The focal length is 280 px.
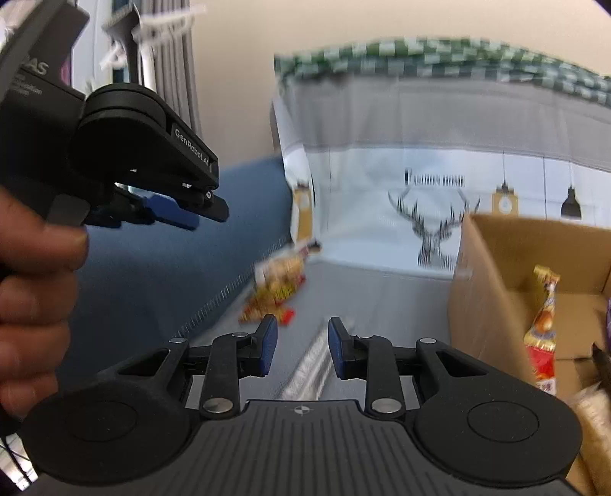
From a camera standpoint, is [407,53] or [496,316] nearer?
[496,316]

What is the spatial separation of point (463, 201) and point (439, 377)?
0.529 metres

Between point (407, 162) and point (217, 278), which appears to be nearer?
point (217, 278)

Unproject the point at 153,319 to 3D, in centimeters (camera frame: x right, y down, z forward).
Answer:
(-14.9, 6.3, 25.2)

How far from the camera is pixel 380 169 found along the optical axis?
55.5 centimetres

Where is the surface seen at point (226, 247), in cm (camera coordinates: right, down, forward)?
(-10.0, -1.2, 36.4)

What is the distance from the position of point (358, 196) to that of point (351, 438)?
56.4 cm

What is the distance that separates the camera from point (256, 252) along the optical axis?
0.436m

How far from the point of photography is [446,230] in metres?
0.502

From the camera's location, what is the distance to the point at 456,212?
496 millimetres

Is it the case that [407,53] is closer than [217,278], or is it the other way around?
[217,278]

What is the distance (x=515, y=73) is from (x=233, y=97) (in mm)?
816

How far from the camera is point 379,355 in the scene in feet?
0.269

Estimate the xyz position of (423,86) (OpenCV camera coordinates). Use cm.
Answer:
(25.4, -35.8, 48.4)

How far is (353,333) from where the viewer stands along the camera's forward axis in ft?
1.063

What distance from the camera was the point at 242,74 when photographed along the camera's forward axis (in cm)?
76.6

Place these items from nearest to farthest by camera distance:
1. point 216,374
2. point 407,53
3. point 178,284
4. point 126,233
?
point 216,374 → point 126,233 → point 178,284 → point 407,53

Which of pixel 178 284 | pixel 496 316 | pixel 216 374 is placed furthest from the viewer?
pixel 178 284

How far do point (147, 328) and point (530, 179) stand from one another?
678 mm

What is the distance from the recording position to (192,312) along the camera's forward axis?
0.307m

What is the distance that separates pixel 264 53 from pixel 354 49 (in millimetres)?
379

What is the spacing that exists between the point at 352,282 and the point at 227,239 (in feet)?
0.638

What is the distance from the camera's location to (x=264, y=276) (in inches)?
14.38
